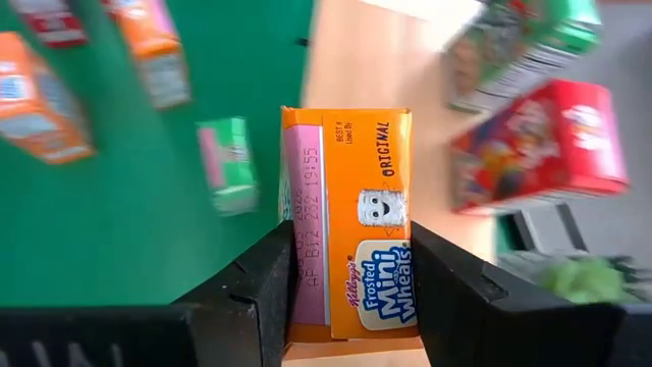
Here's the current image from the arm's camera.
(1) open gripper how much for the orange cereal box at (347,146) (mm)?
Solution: 32 mm.
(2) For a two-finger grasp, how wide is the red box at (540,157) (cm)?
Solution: 7.5 cm.
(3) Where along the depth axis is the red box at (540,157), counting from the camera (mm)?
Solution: 217 mm.
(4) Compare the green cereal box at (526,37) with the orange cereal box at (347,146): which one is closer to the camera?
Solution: The orange cereal box.
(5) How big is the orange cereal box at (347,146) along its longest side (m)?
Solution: 0.062 m.
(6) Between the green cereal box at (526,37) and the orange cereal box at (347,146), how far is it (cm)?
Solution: 23.4 cm.
